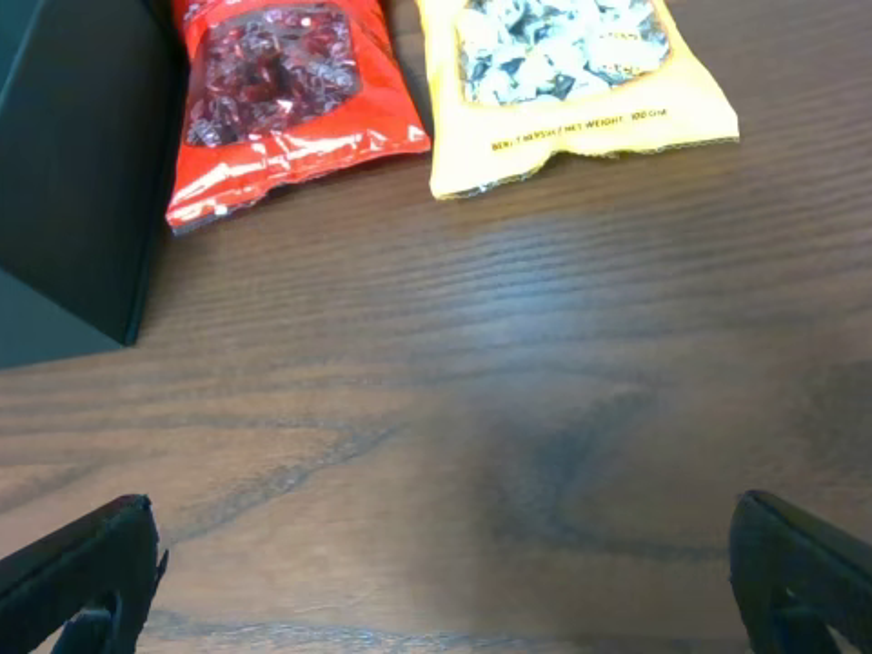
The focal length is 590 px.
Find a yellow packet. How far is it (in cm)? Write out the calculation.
Pixel: (562, 75)
Edge pixels: (432, 99), (713, 79)
Span in the image = sqrt((713 - 432)^2 + (99 - 79)^2) = 282 px
Real span ≈ 10.5 cm
Distance = focal length * real span / span in the image = 590 * 10.5 / 282 = 22.0 cm
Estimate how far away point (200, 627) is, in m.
0.178
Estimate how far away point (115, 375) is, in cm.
23.0
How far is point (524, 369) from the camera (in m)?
0.196
